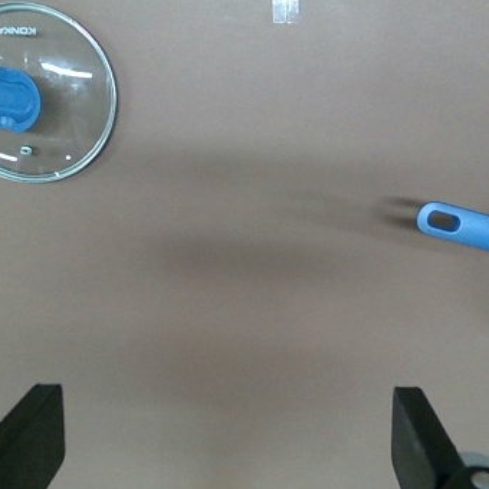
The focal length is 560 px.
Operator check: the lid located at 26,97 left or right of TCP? Left
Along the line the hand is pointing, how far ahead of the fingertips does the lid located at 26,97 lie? 13.2 inches
